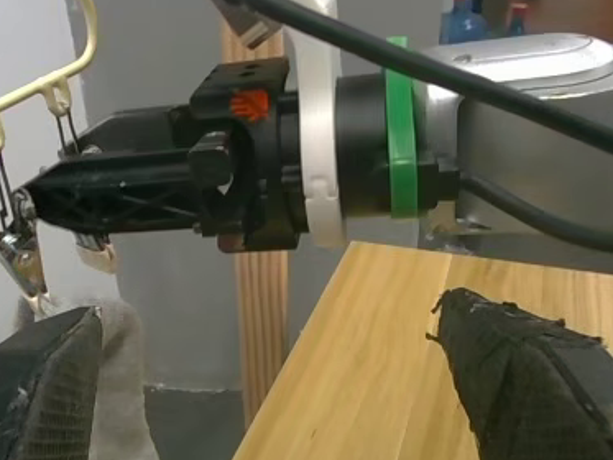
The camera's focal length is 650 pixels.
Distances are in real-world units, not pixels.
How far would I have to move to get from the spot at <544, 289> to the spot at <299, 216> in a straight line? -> Around 397 mm.
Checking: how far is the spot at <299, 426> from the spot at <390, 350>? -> Somewhere around 100 mm.
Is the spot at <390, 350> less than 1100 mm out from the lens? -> Yes
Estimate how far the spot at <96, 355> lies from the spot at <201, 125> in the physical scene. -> About 119 mm, straight-line.
